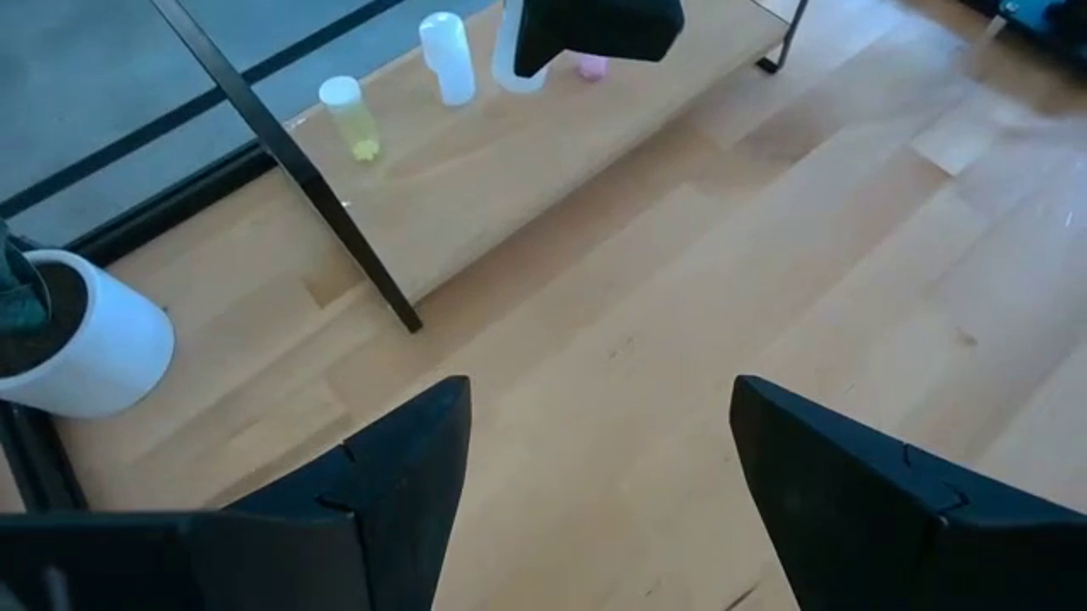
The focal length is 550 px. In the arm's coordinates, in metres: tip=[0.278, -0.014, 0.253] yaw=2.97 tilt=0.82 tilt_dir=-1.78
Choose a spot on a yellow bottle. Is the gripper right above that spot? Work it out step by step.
Yellow bottle: at (349, 116)
Where the gripper would land: (548, 532)
Offset right in the image ≈ -0.142 m
Offset up in the image ≈ 0.258 m
Image right, in the arm's axes = (cos(yaw), sin(yaw)) = (cos(2.97), sin(2.97)) = (-0.985, 0.171)
Image up, in the arm's axes = (-sin(yaw), cos(yaw)) = (-0.171, -0.985)
Move = offset right * image right + offset up * image up = -0.142 * (-0.985, 0.171) + 0.258 * (-0.171, -0.985) = (0.096, -0.278) m
Goal = tip + move = (0.278, -0.014) + (0.096, -0.278) = (0.374, -0.292) m
Distance to move = sqrt(0.096^2 + (-0.278)^2) = 0.294 m
Lined up (within 0.02 m)? 0.294 >= 0.02, so no
